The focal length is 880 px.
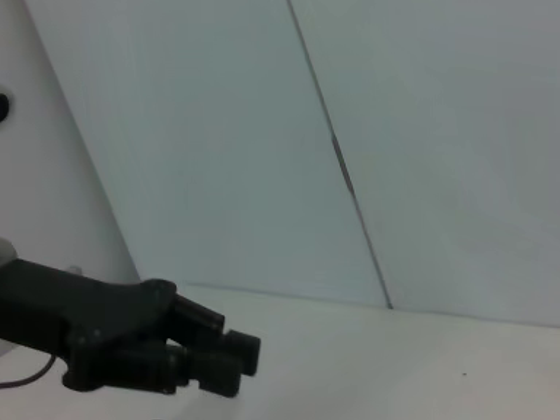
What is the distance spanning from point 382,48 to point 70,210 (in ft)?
1.76

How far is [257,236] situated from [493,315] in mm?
274

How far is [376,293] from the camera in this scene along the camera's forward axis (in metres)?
0.81

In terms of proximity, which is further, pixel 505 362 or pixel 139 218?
pixel 139 218

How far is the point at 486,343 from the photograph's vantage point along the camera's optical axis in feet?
2.29

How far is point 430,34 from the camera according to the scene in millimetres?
651

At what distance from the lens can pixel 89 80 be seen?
1.01 meters

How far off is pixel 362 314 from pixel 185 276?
0.966 ft

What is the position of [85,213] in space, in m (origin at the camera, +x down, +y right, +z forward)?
(0.004, -0.242, 1.100)

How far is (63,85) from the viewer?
105.4 cm

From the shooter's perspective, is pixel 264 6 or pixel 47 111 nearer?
pixel 264 6

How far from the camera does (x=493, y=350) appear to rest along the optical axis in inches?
27.03

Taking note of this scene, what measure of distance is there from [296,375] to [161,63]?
354 mm

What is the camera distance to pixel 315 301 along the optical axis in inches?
34.53

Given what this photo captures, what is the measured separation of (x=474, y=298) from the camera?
2.401 feet

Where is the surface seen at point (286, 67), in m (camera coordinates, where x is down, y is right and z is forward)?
(-0.125, 0.006, 0.771)
